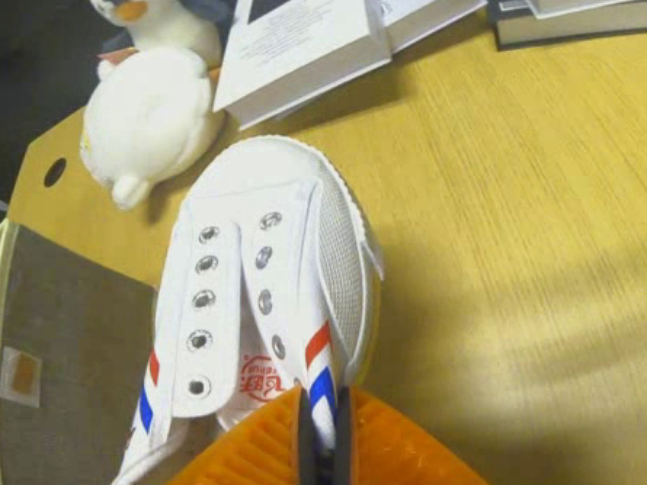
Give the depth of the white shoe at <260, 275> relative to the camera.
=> About 6.3 in.
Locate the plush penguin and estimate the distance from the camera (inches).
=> <151, 71>, 16.6 in
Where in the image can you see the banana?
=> I can't spot any banana.
